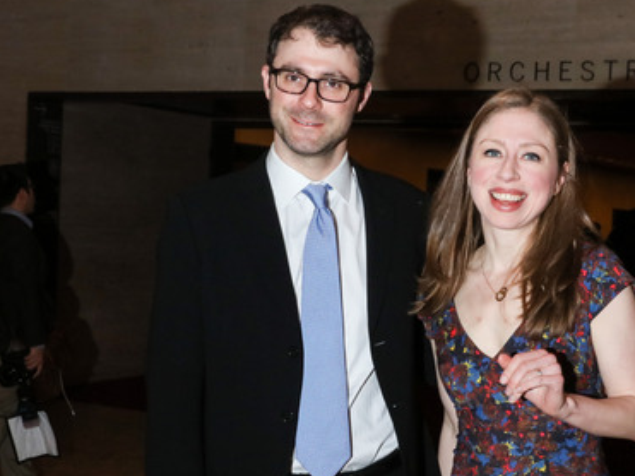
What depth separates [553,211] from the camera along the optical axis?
229 centimetres

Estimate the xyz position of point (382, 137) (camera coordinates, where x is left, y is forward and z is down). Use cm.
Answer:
(-57, 992, -87)

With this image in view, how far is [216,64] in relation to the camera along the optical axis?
27.5 ft

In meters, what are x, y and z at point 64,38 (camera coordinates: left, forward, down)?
(1.98, 9.16, -1.57)

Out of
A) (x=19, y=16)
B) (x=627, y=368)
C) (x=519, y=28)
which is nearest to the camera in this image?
(x=627, y=368)

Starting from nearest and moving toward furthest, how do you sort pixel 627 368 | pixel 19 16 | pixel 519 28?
pixel 627 368 < pixel 519 28 < pixel 19 16

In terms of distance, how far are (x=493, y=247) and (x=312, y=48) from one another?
56 cm

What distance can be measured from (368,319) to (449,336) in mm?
197

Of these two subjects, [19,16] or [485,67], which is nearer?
[485,67]

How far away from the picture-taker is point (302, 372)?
2346 mm

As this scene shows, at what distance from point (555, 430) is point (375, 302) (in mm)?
482

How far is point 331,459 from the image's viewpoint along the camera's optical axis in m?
2.36

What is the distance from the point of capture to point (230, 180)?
244cm

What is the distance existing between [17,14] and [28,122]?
34.6 inches

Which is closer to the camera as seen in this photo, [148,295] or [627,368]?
[627,368]

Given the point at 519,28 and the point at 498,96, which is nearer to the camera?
the point at 498,96

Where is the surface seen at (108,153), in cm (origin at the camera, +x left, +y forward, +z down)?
(176, 986, -72)

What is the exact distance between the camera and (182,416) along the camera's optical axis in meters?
2.31

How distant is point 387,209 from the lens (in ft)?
8.40

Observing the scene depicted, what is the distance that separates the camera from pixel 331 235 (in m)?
2.42

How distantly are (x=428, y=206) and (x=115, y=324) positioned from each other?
25.4ft

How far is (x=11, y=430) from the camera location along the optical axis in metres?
5.69

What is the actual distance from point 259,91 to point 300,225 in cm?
582
